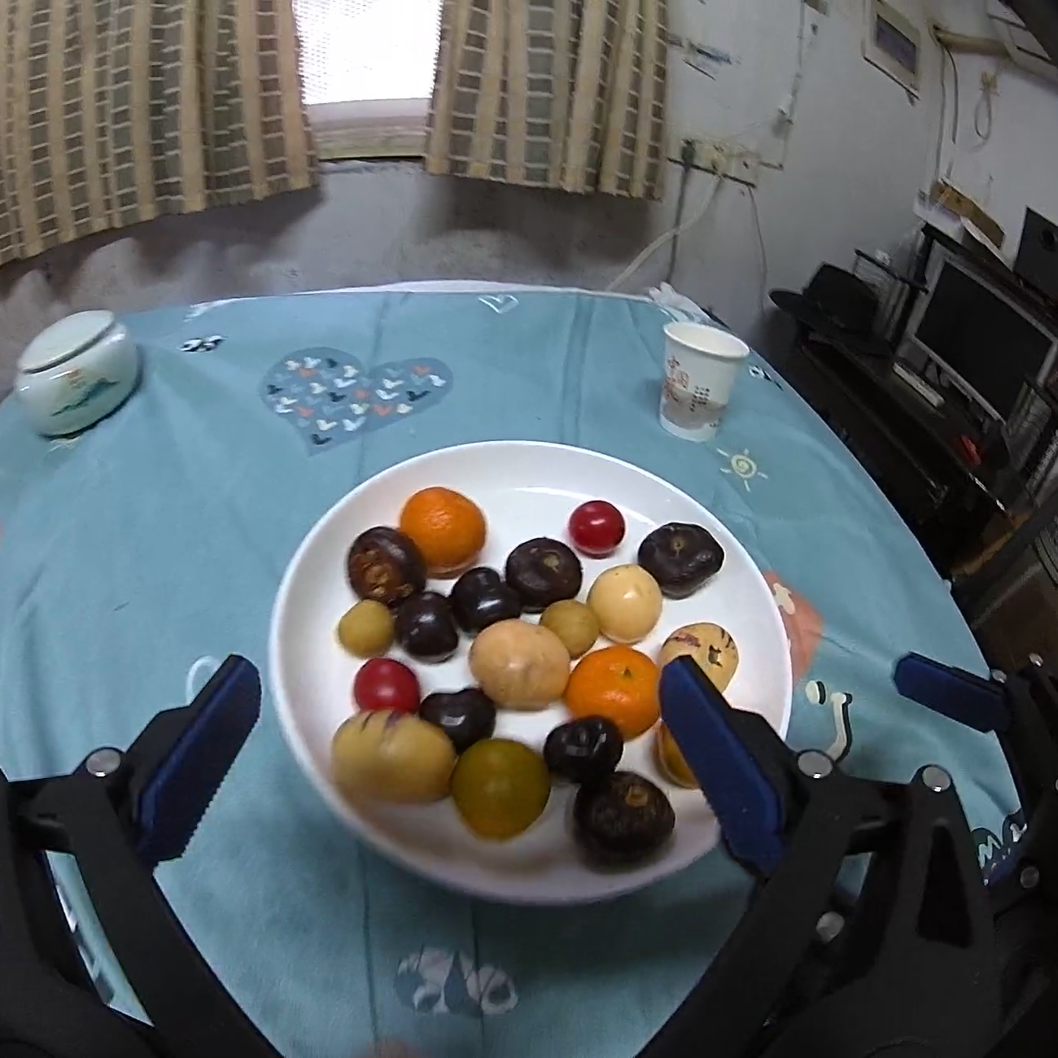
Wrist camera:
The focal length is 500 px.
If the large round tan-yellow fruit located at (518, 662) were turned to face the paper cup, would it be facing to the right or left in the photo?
right

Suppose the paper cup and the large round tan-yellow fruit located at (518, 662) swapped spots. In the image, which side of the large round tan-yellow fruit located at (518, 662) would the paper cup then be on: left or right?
left

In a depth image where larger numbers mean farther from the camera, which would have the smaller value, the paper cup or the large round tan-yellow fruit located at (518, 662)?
the large round tan-yellow fruit

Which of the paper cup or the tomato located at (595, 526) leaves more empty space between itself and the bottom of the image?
the paper cup

